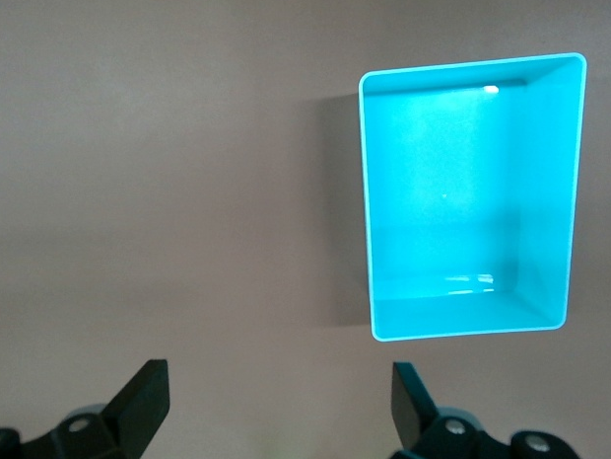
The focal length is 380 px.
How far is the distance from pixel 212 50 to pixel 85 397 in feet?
1.92

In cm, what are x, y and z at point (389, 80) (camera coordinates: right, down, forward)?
(9.7, -17.2, 44.0)

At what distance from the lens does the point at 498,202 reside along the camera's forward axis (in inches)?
21.02

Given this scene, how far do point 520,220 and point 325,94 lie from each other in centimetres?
32.7

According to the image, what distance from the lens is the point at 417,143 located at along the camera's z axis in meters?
0.52

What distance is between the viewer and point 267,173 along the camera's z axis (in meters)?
0.54

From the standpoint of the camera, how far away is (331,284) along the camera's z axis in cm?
57.2

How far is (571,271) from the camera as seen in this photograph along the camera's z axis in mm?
554

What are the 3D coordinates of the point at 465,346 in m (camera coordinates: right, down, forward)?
(0.249, 0.183, 0.588)

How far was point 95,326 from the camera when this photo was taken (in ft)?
1.97

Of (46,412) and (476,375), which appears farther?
(46,412)

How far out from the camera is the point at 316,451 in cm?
64.1

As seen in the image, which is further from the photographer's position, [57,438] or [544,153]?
[544,153]

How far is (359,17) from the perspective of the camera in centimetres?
48.8

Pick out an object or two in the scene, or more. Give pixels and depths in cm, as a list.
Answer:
- bin [464, 191]: 53.2 cm

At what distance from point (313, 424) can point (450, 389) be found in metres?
0.23

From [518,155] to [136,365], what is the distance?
25.93 inches

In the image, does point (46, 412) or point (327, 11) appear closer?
point (327, 11)
